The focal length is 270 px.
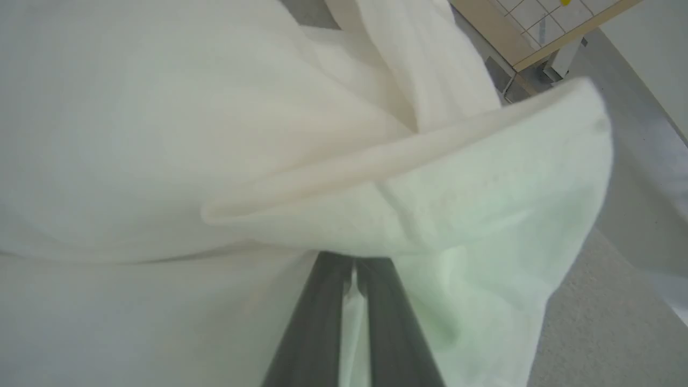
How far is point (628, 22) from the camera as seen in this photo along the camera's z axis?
35.2cm
